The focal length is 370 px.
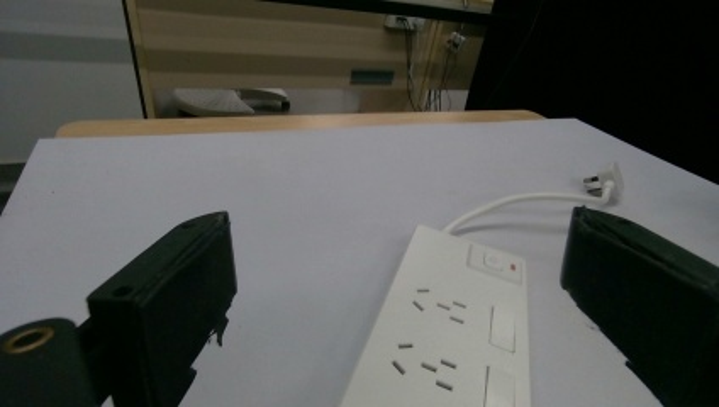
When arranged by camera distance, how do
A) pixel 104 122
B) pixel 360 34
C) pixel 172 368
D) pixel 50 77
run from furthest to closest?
pixel 360 34 → pixel 50 77 → pixel 104 122 → pixel 172 368

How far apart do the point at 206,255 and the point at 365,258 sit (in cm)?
21.0

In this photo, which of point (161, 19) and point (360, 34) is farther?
point (360, 34)

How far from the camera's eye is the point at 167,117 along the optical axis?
1557 mm

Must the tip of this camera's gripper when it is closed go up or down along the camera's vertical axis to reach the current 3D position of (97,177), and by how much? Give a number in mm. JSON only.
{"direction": "up", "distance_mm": 30}

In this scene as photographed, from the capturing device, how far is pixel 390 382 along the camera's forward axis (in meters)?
0.175

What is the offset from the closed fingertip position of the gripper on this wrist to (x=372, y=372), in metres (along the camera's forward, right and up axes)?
(0.064, -0.004, -0.074)

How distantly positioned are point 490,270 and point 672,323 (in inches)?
7.70

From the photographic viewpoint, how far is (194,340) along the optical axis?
2.86 inches

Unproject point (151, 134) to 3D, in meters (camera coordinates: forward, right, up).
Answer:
(0.423, -0.240, 0.080)

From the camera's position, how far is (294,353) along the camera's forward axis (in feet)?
0.676

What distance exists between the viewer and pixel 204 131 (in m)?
0.451

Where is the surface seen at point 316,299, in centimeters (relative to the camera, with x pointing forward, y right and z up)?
(24.2, -2.9, -6.3)

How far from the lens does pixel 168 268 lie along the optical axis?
0.222 feet

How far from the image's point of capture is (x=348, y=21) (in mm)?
1412

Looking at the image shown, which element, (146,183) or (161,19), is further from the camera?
(161,19)

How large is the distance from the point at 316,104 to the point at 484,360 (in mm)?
1513

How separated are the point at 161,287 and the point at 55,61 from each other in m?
1.406

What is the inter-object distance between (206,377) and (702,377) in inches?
7.65

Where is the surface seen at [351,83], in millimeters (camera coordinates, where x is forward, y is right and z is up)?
(1575, -34, 513)

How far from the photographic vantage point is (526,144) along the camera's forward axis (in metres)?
0.540

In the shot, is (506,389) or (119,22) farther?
(119,22)

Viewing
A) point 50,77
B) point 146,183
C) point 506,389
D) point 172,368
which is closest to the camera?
point 172,368

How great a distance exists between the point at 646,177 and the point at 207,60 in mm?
1313

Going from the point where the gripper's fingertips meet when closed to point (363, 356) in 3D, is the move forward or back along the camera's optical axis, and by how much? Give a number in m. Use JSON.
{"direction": "forward", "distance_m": 0.070}

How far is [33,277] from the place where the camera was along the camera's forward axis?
0.726ft

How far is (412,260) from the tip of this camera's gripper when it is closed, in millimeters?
145
